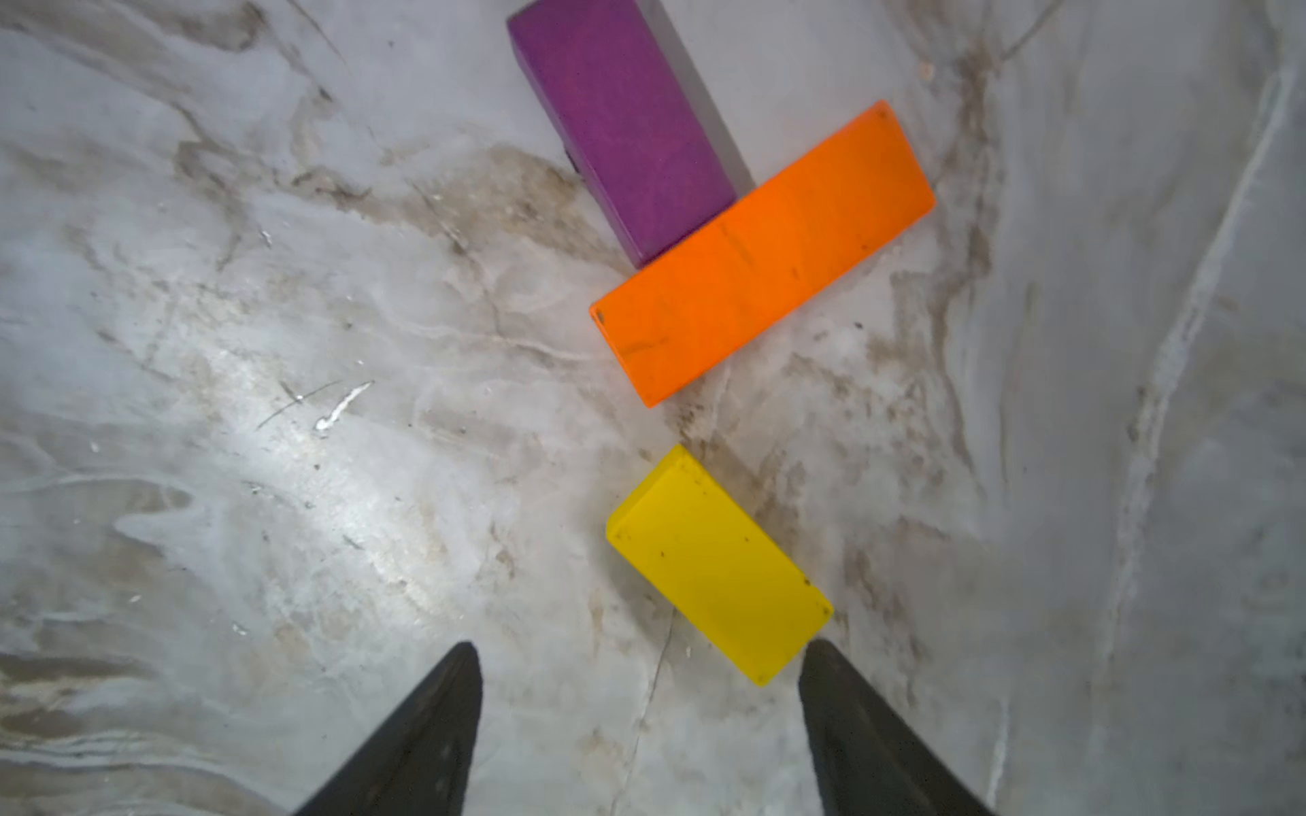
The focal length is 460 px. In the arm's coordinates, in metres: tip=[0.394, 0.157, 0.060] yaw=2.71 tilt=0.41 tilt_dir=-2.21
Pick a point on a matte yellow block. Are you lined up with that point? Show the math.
Matte yellow block: pixel (682, 531)
Where the gripper would land: (634, 577)
Offset right in the image ≈ 0.011 m
Offset up in the image ≈ 0.018 m
Image right, in the arm's axes = (cos(yaw), sin(yaw)) = (cos(2.71), sin(2.71)) = (-0.908, 0.418)
Image up, in the arm's axes = (-sin(yaw), cos(yaw)) = (-0.418, -0.908)
Move = offset right · image right + offset up · image up = 0.011 · (-0.908, 0.418) + 0.018 · (-0.418, -0.908) = (-0.018, -0.012) m
New position = tip + move = (0.394, 0.157) + (-0.018, -0.012) = (0.376, 0.145) m
Length of the move = √((-0.018)² + (-0.012)²) = 0.022 m
Lined up (within 0.02 m)? 0.022 ≥ 0.02, so no
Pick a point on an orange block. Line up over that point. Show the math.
Orange block: pixel (741, 273)
Where the gripper would land: (634, 577)
Offset right in the image ≈ 0.025 m
Offset up in the image ≈ 0.080 m
Image right, in the arm's axes = (cos(yaw), sin(yaw)) = (cos(2.71), sin(2.71)) = (-0.908, 0.418)
Image up, in the arm's axes = (-sin(yaw), cos(yaw)) = (-0.418, -0.908)
Move = offset right · image right + offset up · image up = 0.025 · (-0.908, 0.418) + 0.080 · (-0.418, -0.908) = (-0.056, -0.062) m
New position = tip + move = (0.394, 0.157) + (-0.056, -0.062) = (0.338, 0.095) m
Length of the move = √((-0.056)² + (-0.062)²) = 0.084 m
Lined up already (within 0.02 m)? 0.084 ≥ 0.02, so no
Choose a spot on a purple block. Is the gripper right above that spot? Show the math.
Purple block: pixel (587, 49)
Where the gripper would land: (634, 577)
Offset right in the image ≈ -0.013 m
Offset up in the image ≈ 0.126 m
Image right, in the arm's axes = (cos(yaw), sin(yaw)) = (cos(2.71), sin(2.71)) = (-0.908, 0.418)
Image up, in the arm's axes = (-sin(yaw), cos(yaw)) = (-0.418, -0.908)
Move = offset right · image right + offset up · image up = -0.013 · (-0.908, 0.418) + 0.126 · (-0.418, -0.908) = (-0.041, -0.120) m
New position = tip + move = (0.394, 0.157) + (-0.041, -0.120) = (0.353, 0.037) m
Length of the move = √((-0.041)² + (-0.120)²) = 0.127 m
Lined up (within 0.02 m)? 0.127 ≥ 0.02, so no
